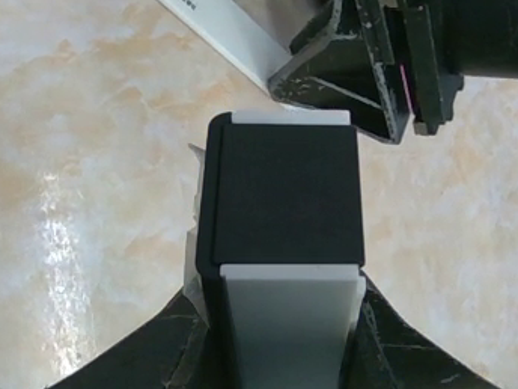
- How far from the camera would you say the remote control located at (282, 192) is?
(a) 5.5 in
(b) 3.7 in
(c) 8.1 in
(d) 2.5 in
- b
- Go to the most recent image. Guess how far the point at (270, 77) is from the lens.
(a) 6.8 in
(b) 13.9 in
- b
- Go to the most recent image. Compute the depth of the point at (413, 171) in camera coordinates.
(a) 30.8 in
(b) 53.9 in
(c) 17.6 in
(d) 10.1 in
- c
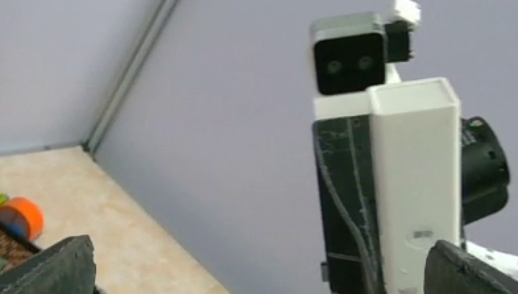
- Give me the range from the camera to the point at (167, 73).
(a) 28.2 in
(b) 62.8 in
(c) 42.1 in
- c
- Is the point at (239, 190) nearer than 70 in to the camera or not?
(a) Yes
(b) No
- a
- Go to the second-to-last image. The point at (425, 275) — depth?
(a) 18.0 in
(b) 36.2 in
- a
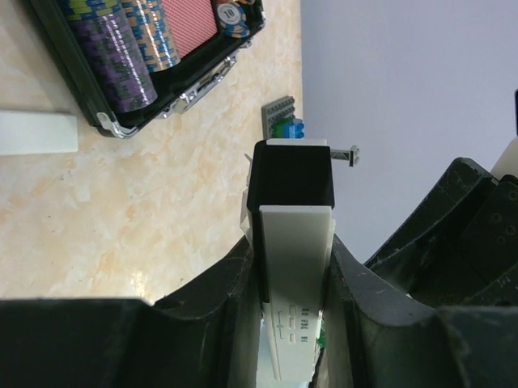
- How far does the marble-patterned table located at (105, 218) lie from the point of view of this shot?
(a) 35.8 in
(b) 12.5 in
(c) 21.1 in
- b
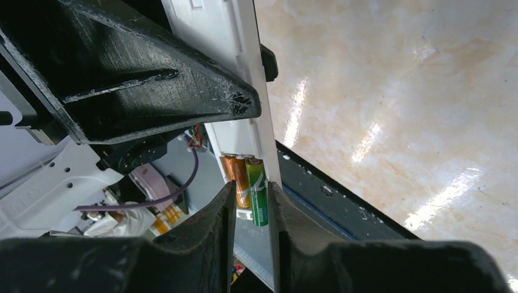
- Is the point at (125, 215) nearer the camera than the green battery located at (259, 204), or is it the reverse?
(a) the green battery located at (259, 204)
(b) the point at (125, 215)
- a
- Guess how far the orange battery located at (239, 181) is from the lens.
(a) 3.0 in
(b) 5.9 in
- b
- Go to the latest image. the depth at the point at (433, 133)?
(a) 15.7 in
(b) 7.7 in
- b
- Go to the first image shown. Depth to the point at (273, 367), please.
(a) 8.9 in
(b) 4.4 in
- b
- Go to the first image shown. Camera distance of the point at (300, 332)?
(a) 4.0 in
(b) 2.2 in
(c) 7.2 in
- a
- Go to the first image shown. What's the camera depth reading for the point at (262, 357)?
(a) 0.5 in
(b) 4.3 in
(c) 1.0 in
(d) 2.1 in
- b
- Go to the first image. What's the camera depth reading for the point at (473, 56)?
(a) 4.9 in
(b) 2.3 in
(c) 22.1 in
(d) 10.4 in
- d
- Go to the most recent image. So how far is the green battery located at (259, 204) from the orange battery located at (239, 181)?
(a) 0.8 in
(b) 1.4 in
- a
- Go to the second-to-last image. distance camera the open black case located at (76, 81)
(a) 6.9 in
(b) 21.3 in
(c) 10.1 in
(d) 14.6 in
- c
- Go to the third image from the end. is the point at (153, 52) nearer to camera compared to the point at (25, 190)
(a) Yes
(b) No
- b
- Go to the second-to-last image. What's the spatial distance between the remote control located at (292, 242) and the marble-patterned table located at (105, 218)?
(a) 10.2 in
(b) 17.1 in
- a
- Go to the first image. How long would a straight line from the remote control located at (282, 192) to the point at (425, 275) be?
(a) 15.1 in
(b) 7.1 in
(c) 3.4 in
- a
